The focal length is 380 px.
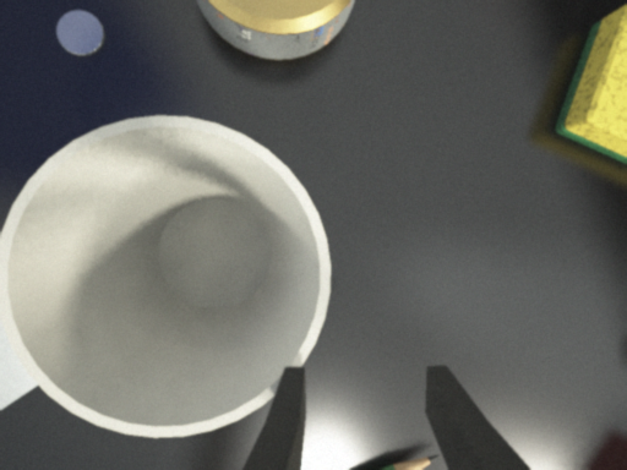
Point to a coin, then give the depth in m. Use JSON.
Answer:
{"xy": [80, 33], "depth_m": 0.186}

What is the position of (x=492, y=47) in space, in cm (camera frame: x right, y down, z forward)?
(10.3, -10.7, 21.5)

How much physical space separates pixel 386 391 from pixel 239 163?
6.16 inches

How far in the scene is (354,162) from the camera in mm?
207

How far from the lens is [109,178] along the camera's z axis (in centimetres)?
12.3

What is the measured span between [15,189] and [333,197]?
0.16m

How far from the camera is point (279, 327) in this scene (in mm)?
136

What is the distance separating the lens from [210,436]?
201mm

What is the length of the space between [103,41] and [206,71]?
0.170ft

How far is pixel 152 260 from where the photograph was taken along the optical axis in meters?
0.18

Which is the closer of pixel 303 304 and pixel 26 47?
pixel 303 304

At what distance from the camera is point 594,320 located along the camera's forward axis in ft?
0.74

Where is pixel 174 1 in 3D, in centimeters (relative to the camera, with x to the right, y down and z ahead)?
(-7.2, -12.0, 19.3)

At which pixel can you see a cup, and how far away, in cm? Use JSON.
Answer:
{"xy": [163, 276], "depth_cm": 19.2}

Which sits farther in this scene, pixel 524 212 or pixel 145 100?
pixel 524 212

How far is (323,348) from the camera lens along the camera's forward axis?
20.7 cm

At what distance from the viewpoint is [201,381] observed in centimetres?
12.8

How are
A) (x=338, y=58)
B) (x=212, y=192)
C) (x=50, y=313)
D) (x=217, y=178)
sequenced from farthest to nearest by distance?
(x=338, y=58) > (x=212, y=192) > (x=217, y=178) > (x=50, y=313)

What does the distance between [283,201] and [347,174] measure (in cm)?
8.8
